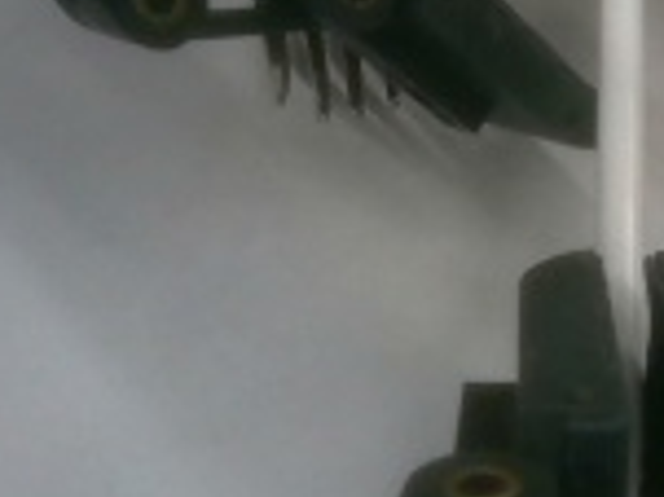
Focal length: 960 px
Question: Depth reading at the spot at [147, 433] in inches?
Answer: 6.1 inches

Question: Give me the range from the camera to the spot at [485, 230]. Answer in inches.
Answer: 6.0 inches

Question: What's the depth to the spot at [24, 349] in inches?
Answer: 6.5 inches

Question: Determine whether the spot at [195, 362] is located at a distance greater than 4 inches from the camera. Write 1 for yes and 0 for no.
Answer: 1

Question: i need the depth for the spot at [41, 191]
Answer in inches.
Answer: 6.8 inches

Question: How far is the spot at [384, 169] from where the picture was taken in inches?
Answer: 6.3 inches

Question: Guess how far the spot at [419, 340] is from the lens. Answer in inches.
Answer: 5.9 inches

